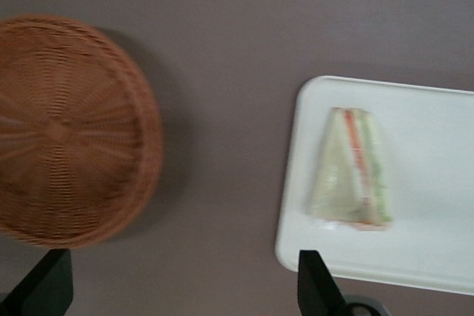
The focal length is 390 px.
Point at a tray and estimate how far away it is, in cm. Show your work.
Pixel: (462, 196)
Edge pixels: (402, 285), (424, 87)
Apparent size = √((424 - 402)² + (285 - 87)²) = 199 px
Real size ≈ 26.3 cm
Depth = focal length · real size / apparent size = 390 · 26.3 / 199 = 51.5 cm
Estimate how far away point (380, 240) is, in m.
0.506
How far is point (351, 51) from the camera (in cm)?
46.8
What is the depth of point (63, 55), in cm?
48.5
